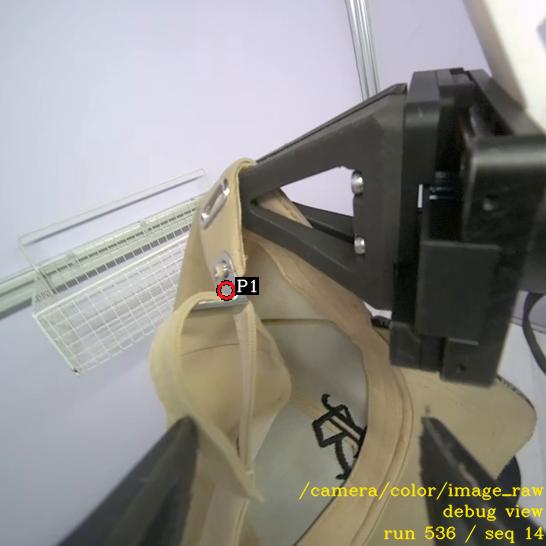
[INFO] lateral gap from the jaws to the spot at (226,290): Left: 3.1 centimeters.
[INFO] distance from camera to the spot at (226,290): 11.6 centimeters.
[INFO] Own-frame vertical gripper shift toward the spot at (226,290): Up.
